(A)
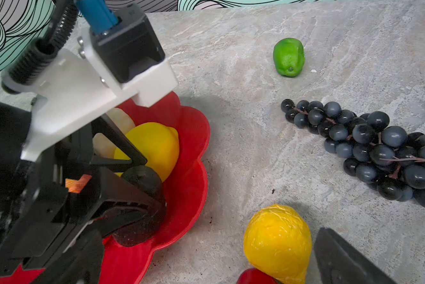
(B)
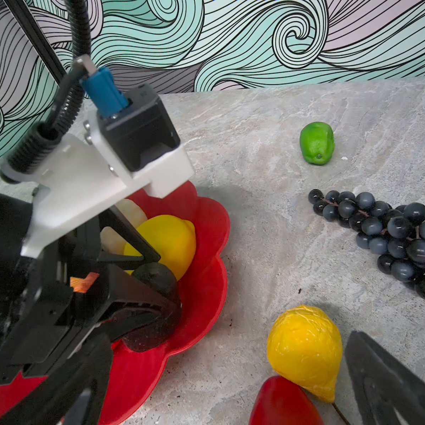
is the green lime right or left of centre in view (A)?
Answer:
Right
